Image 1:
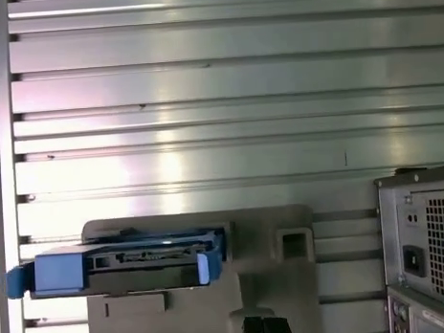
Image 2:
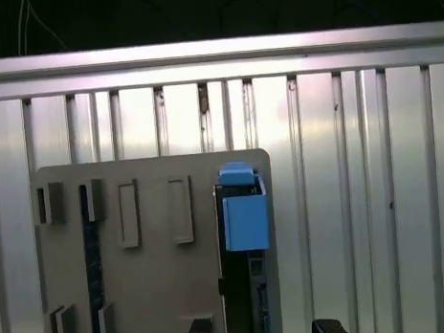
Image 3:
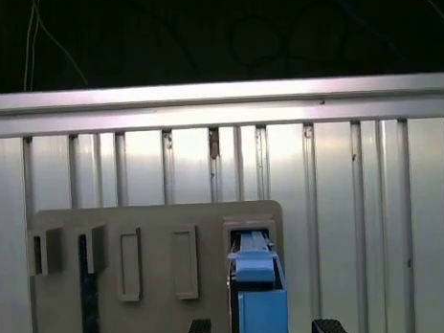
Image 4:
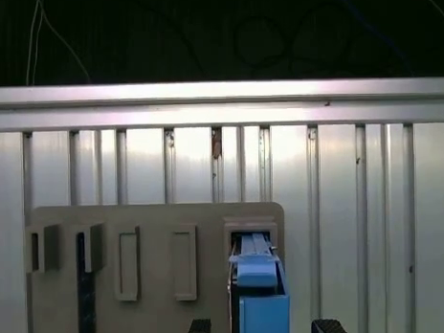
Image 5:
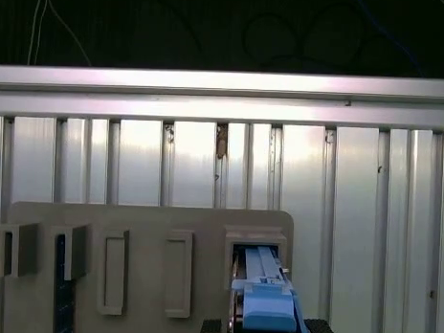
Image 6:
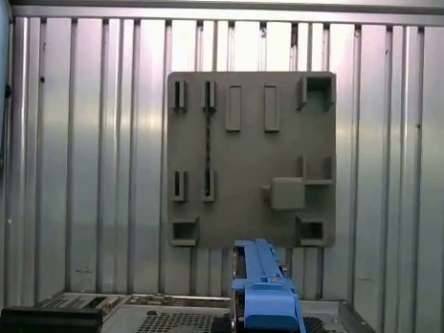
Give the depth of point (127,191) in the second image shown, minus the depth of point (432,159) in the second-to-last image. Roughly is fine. 2 inches
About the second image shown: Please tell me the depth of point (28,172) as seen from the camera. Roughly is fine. about 14 inches
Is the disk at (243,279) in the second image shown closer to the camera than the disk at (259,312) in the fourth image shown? no
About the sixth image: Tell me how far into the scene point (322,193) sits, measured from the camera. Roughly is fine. about 18 inches
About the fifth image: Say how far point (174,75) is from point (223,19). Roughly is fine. about 37 inches
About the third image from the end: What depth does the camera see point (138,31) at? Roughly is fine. about 46 inches
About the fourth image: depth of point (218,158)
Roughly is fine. about 13 inches
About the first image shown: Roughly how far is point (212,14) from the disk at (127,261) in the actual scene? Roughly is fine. about 11 inches
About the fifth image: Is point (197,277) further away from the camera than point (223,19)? no
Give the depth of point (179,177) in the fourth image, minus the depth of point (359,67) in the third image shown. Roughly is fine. -32 inches
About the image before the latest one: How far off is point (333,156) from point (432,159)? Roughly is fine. about 3 inches
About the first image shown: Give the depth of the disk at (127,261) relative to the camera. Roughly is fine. about 8 inches
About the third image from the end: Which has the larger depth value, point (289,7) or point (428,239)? point (289,7)
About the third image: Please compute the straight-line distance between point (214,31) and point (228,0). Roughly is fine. about 4 inches
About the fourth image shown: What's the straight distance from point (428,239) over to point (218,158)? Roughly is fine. about 7 inches
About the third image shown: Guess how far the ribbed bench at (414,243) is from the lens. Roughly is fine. about 12 inches
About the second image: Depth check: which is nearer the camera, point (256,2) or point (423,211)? point (423,211)
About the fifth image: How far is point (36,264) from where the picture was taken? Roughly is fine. about 11 inches
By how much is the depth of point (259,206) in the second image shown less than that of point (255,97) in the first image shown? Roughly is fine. 8 inches
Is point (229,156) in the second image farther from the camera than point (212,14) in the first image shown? no
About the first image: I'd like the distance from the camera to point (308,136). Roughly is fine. about 15 inches
